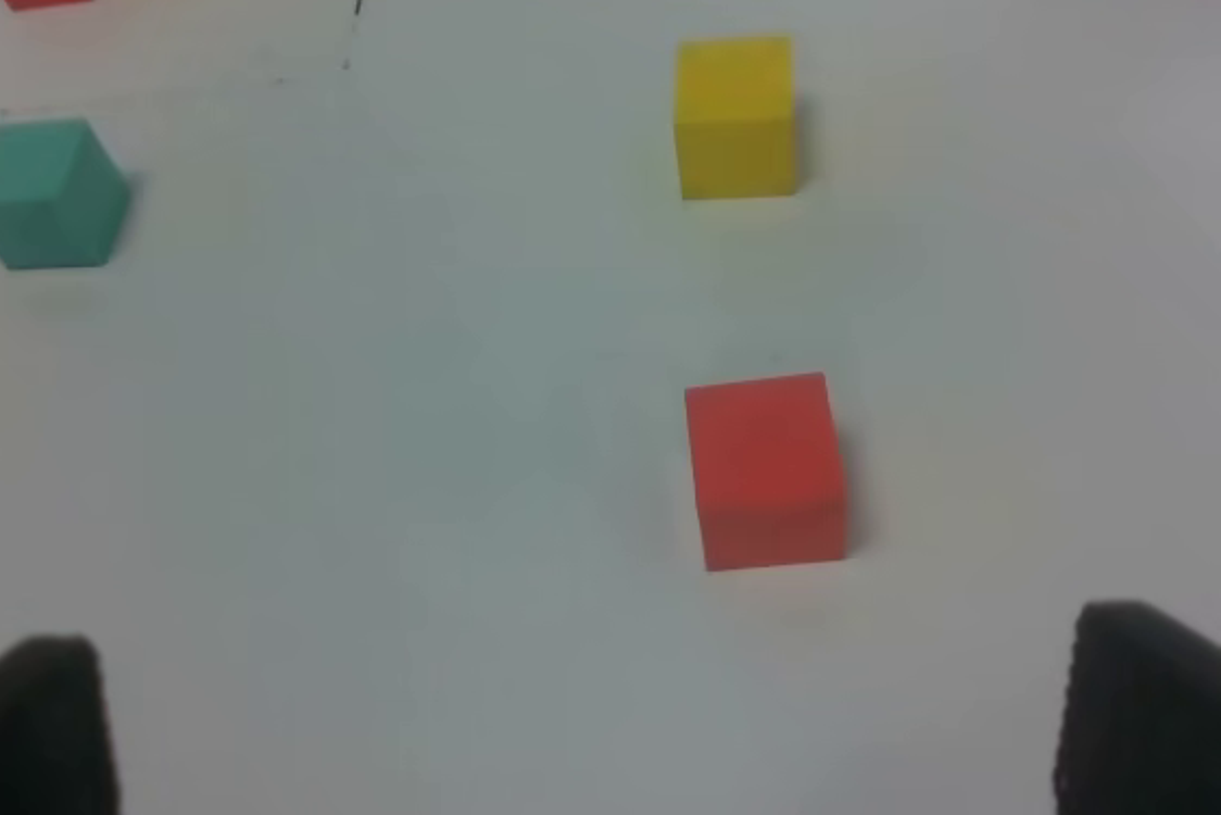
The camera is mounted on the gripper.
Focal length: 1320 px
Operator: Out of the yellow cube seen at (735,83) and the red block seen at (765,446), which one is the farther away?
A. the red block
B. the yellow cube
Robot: B. the yellow cube
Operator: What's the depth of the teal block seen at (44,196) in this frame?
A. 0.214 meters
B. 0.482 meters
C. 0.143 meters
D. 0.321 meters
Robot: B. 0.482 meters
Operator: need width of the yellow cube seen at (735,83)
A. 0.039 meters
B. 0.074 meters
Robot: A. 0.039 meters
